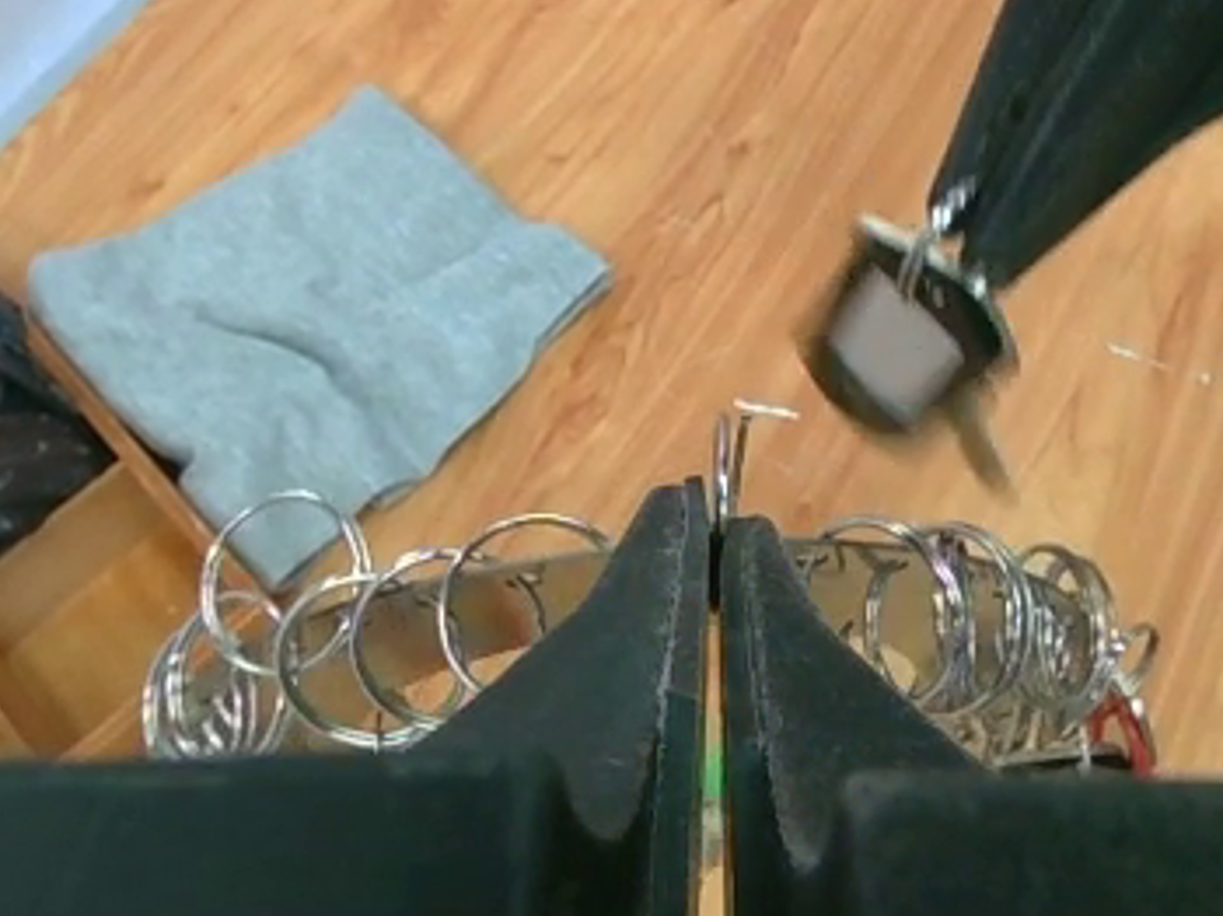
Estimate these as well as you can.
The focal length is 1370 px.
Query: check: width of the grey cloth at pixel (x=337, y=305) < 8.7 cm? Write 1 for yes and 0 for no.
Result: 0
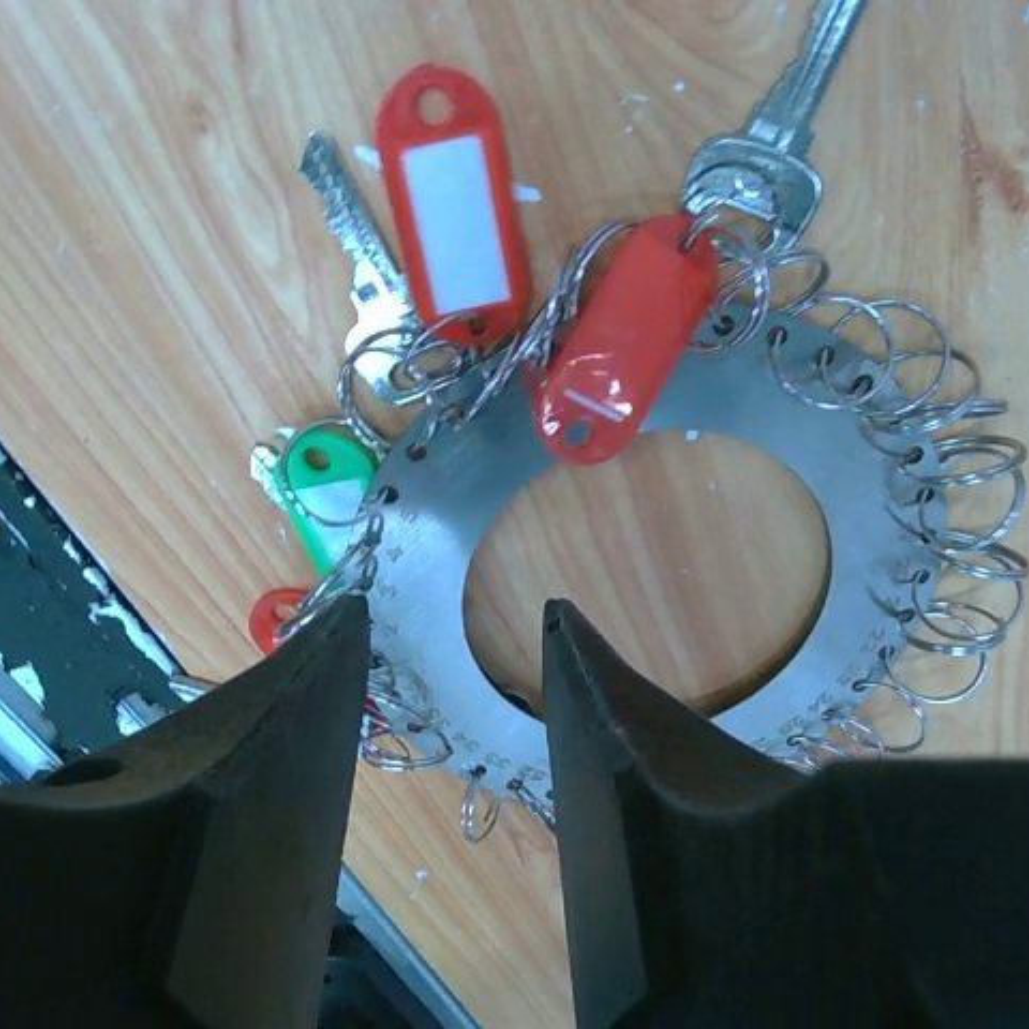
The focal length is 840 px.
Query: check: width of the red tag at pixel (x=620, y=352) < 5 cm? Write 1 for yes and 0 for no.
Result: 1
